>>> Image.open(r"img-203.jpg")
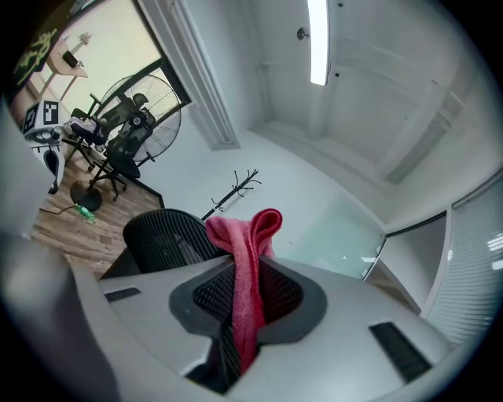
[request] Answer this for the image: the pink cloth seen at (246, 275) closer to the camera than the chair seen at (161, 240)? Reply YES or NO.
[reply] YES
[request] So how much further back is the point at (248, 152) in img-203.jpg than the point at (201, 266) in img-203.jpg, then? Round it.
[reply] It's 2.1m farther away.
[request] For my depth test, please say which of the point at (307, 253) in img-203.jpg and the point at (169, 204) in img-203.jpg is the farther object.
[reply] Farther: the point at (169, 204) in img-203.jpg
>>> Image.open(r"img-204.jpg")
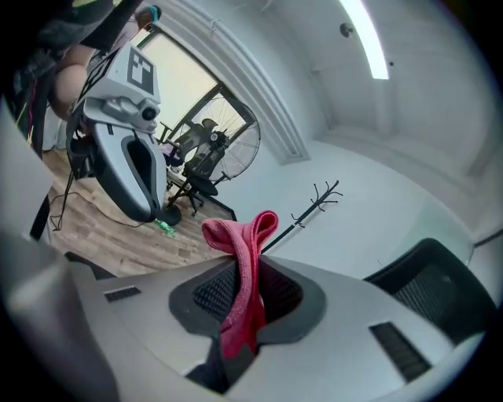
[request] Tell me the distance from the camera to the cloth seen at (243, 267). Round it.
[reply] The cloth seen at (243, 267) sits about 0.1m away.
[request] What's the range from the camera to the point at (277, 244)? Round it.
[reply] Looks like 1.6m.
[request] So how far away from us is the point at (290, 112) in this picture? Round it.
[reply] The camera is 1.5m from the point at (290, 112).
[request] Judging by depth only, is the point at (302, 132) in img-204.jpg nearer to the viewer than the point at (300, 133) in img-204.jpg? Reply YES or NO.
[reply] NO
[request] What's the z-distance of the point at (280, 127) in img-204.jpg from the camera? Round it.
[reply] The depth is 2.1m.
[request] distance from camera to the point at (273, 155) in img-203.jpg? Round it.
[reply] The camera is 2.0m from the point at (273, 155) in img-203.jpg.
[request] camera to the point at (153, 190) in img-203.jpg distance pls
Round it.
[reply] The depth is 2.2m.
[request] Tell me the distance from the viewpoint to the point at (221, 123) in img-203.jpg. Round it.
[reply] Somewhere near 2.1m.
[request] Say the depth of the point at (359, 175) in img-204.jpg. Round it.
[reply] 1.3m from the camera.
